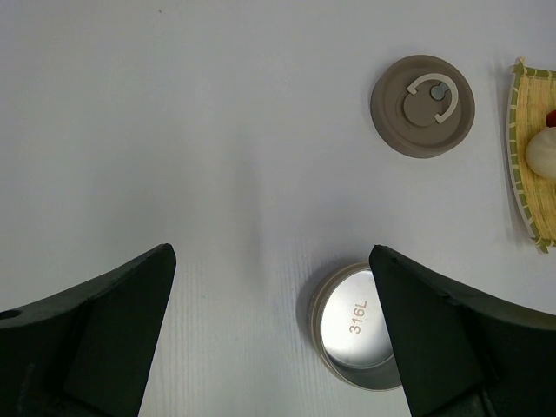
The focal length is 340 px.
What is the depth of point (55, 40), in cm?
35.2
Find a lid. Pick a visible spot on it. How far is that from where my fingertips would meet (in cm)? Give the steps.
Where the fingertips would meet: at (274, 255), depth ≈ 14.9 cm
Lid: at (421, 99), depth ≈ 37.2 cm
Forward = object depth − fingertip depth = 37.2 − 14.9 = 22.3 cm
Right of the fingertips ≈ 15.9 cm
Down from the fingertips ≈ -14.3 cm
Total distance = √(forward² + right² + down²) = √(22.3² + 15.9² + (-14.3)²) = 30.9 cm
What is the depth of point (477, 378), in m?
0.07
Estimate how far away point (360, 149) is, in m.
0.37
